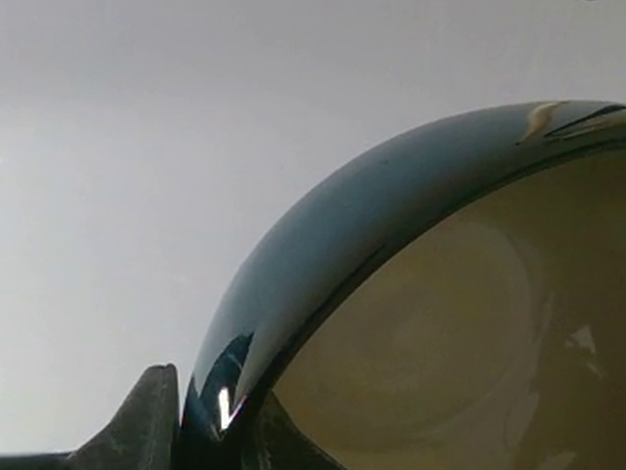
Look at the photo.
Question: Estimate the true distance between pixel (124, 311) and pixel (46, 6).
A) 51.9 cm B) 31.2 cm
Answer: B

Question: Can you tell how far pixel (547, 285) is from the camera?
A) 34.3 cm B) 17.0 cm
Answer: B

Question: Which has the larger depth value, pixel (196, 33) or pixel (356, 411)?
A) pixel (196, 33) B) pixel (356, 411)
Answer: A

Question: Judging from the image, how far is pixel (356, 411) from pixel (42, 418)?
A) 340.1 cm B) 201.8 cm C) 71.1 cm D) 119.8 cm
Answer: C

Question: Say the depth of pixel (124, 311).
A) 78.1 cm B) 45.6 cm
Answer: A

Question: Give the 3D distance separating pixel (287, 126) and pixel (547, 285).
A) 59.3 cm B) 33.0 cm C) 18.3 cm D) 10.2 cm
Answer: A

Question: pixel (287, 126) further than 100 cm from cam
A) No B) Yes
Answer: A

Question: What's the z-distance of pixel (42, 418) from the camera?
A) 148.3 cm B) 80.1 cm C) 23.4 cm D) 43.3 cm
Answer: B

